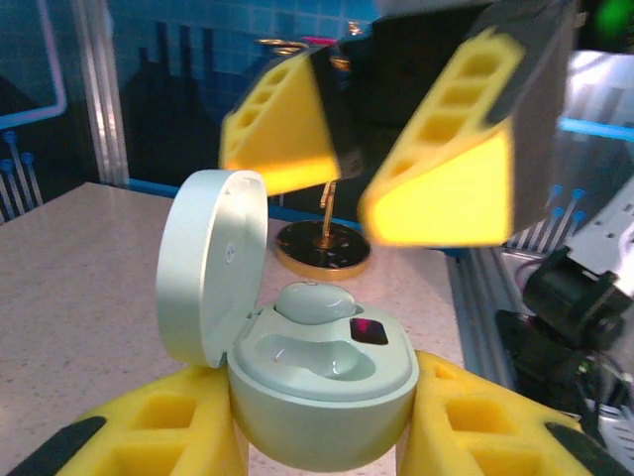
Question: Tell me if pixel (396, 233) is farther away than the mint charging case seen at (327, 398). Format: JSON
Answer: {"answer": true}

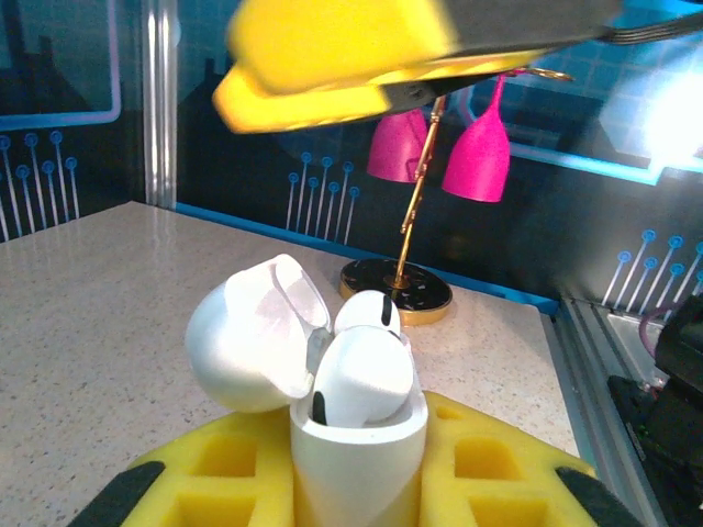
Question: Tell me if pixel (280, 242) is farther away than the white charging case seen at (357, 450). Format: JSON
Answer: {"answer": true}

